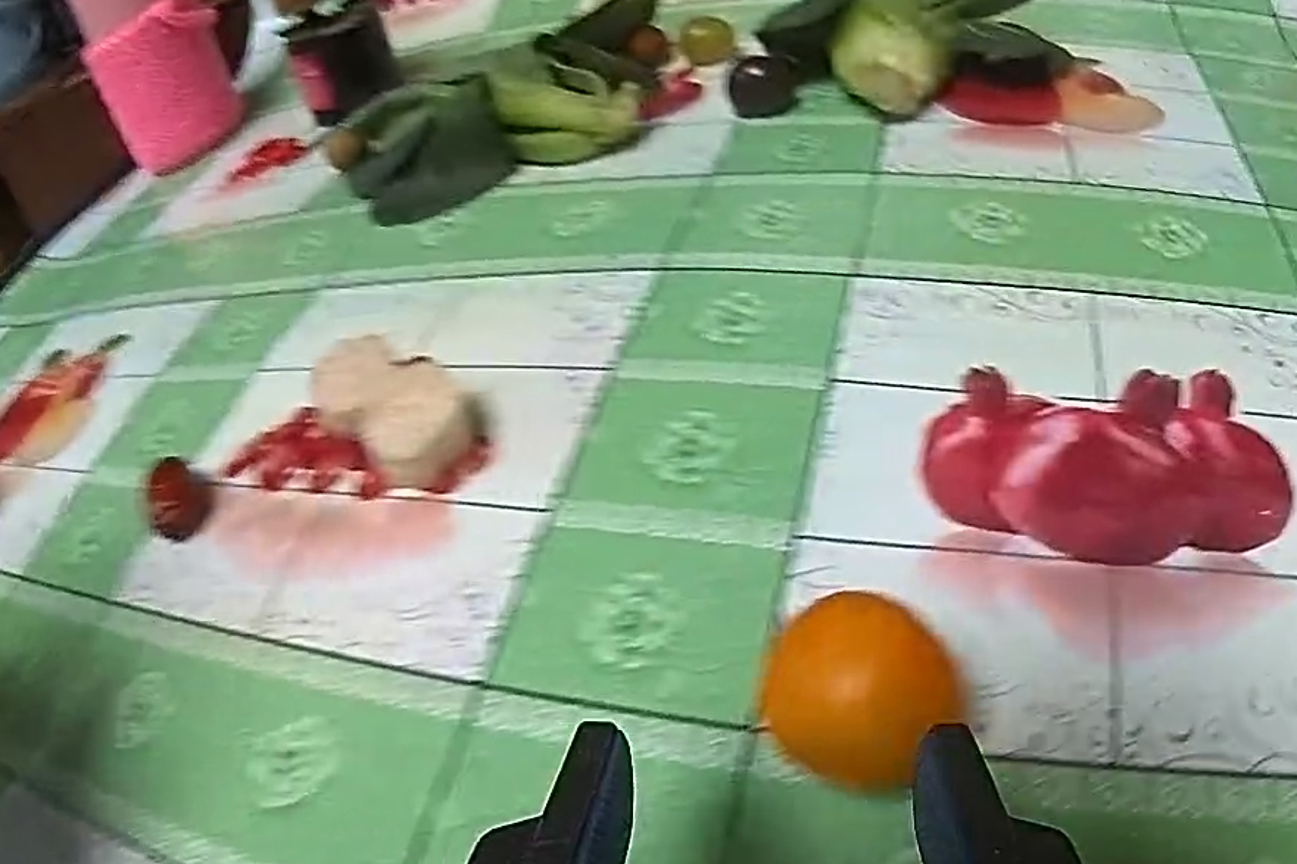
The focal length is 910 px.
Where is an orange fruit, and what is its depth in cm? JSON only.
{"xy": [853, 688], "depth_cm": 14.0}
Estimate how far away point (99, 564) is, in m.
0.226
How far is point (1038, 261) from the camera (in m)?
0.250
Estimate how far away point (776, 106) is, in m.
0.331
